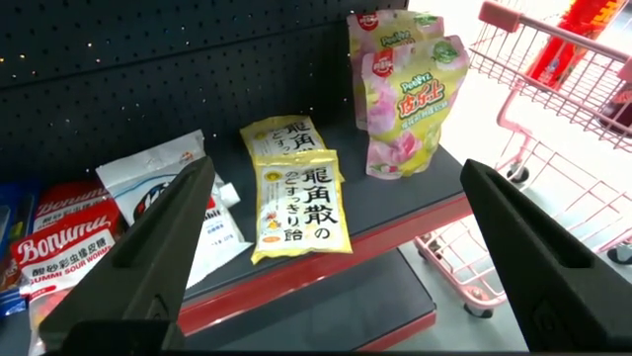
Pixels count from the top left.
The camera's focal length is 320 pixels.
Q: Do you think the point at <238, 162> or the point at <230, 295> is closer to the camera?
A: The point at <230, 295>
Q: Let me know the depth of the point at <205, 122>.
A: Roughly 569 mm
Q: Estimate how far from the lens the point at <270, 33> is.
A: Roughly 512 mm
